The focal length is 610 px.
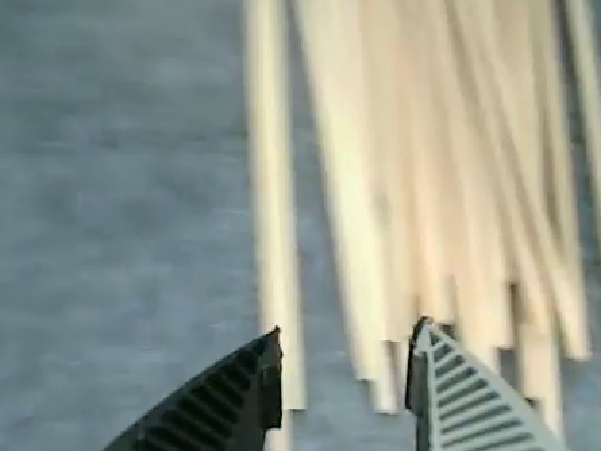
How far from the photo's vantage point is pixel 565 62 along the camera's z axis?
0.22 metres

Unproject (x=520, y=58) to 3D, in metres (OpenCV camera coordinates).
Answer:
(0.075, -0.057, 0.213)

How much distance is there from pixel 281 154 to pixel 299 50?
1.52 inches

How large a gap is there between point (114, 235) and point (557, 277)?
0.16 m

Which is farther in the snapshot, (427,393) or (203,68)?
(203,68)

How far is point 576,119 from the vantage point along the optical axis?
8.54 inches

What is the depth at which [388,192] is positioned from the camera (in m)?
0.22

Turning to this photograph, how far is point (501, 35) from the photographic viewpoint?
8.44 inches

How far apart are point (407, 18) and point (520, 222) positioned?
8.1 cm

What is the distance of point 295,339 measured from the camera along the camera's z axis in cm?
22.2

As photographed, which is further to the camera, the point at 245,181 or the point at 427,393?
the point at 245,181

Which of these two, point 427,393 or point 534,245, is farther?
point 534,245

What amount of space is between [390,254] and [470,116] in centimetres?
5.5

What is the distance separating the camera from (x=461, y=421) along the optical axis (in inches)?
3.85

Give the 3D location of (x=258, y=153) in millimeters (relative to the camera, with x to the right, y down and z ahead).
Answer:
(-15, -27, 229)

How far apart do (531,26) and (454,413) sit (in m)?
0.16

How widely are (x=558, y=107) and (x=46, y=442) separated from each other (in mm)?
226

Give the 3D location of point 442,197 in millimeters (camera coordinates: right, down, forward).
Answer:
(49, -10, 215)

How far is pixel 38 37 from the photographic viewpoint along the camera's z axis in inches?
9.33

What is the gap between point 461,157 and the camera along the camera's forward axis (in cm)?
21.5

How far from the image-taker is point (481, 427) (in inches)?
3.79
